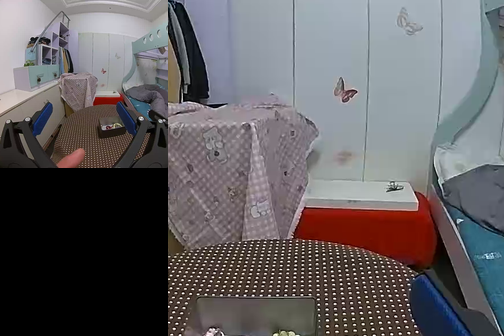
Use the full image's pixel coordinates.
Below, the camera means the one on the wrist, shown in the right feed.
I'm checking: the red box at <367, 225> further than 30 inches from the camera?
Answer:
yes
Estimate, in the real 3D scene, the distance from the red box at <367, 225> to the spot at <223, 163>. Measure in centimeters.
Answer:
76.9 centimeters
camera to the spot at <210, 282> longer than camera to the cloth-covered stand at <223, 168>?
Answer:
no
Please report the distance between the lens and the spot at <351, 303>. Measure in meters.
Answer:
0.484 meters
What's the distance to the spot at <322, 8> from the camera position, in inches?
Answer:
68.4 inches
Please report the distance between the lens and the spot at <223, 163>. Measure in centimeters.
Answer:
121.8 centimeters
